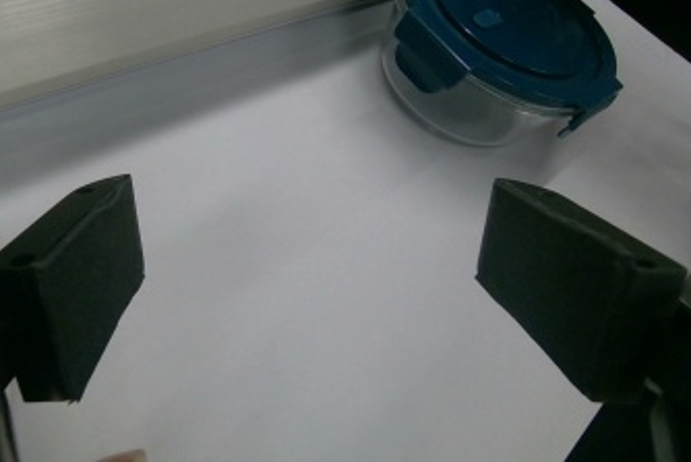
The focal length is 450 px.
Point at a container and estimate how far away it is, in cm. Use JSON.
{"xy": [505, 48], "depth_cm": 25.1}
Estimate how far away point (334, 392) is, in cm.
20.3
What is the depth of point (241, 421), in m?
0.19
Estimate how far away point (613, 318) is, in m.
0.07
